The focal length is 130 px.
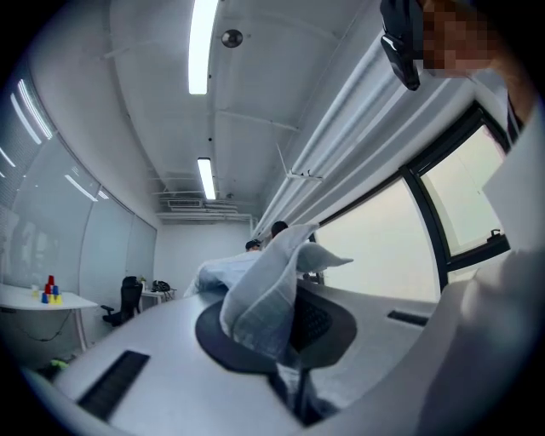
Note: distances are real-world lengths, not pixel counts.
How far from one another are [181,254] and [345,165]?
4081 mm

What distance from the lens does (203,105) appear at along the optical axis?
1.469 metres

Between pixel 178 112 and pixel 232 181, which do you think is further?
pixel 232 181

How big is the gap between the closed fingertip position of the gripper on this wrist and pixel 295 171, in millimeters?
1188

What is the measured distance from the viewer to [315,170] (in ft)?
3.898

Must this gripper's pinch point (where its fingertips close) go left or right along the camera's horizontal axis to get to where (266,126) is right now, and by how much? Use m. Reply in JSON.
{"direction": "left", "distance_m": 0.091}

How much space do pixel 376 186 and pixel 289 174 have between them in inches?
37.49

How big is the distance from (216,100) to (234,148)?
973 millimetres

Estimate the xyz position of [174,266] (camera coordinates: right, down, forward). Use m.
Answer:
(-2.589, 1.395, 2.869)

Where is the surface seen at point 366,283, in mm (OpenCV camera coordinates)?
(1163, 827, 1250)

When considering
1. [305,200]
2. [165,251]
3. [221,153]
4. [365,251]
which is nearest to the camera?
[365,251]

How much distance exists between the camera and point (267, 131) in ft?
6.671

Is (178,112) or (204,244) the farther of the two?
(204,244)

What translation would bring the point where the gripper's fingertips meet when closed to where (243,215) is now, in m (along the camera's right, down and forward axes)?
(-0.810, -0.041, 3.657)

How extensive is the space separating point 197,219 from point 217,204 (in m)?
0.714

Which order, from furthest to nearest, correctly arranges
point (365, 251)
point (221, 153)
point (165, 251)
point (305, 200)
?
point (165, 251), point (221, 153), point (305, 200), point (365, 251)

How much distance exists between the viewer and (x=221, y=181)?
10.090 ft

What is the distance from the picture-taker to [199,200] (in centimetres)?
315.4

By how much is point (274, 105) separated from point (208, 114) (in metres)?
1.065

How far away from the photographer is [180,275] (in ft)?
9.360

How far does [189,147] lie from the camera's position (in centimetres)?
213.2

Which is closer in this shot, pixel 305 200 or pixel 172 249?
pixel 305 200

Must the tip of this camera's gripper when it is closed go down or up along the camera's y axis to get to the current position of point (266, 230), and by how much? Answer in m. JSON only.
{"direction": "down", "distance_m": 0.282}

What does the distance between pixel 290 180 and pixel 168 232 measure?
3.801 m

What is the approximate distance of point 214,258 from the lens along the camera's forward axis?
3.372 metres

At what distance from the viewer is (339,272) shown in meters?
1.684

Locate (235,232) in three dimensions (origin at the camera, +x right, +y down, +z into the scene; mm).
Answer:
(-1102, 543, 3892)
